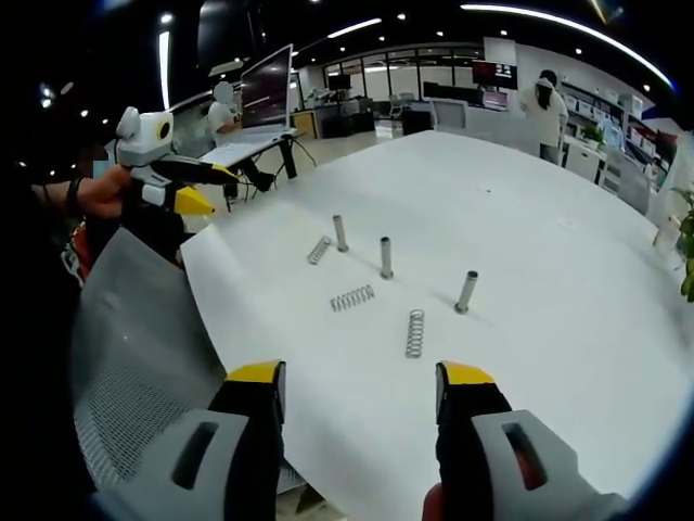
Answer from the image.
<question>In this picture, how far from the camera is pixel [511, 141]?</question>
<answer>902 mm</answer>
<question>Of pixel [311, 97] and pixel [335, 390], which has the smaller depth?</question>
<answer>Pixel [335, 390]</answer>
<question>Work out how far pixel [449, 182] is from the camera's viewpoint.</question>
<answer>491 mm</answer>
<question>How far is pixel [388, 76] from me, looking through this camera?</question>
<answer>4229 mm</answer>
